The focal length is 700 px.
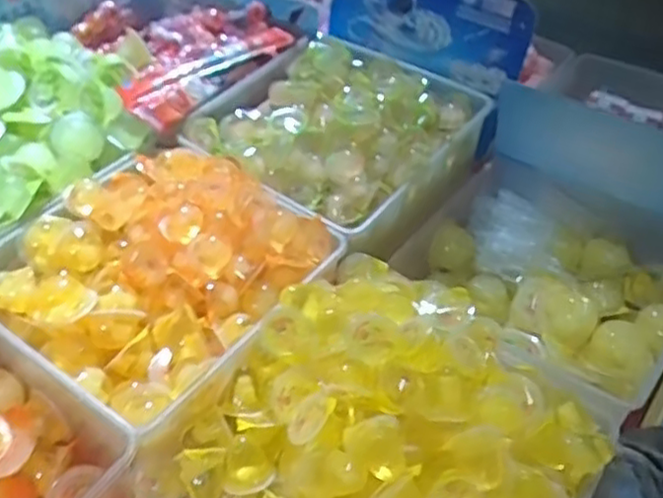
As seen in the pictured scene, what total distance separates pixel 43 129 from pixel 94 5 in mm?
305

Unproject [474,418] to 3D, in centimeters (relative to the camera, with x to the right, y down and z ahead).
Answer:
(12.1, 14.3, 59.6)

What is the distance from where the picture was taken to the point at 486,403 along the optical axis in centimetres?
59.7

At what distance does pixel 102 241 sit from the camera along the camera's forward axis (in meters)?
0.728

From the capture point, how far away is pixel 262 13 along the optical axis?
1002 millimetres

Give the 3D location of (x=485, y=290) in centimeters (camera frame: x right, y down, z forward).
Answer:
(18.8, 5.0, 85.7)

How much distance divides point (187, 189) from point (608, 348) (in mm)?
487

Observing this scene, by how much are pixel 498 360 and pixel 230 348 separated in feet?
0.806

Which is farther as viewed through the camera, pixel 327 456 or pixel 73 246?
pixel 73 246

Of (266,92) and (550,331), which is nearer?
(550,331)

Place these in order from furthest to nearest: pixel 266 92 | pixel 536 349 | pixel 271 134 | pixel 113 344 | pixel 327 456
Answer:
pixel 266 92, pixel 271 134, pixel 536 349, pixel 113 344, pixel 327 456

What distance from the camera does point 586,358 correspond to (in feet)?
2.560

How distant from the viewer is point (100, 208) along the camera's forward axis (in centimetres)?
76.3

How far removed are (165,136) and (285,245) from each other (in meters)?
0.257

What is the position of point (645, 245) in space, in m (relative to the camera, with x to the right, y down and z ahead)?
(0.420, -0.005, 0.942)

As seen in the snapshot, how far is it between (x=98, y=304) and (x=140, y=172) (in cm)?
19.9

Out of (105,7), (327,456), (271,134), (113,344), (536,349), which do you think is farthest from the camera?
(105,7)

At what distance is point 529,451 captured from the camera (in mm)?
590

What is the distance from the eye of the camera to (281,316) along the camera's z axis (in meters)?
0.622

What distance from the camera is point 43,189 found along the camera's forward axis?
0.783 meters

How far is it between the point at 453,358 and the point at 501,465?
0.096m

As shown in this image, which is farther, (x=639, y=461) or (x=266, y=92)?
(x=266, y=92)

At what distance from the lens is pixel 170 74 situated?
0.893 m
